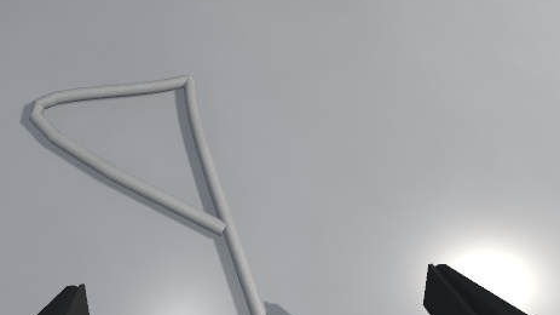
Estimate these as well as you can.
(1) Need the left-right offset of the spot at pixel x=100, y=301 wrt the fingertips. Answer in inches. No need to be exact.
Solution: left by 2
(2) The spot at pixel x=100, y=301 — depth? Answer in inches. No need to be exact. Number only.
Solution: 5
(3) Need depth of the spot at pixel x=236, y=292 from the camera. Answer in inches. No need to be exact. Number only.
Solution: 5
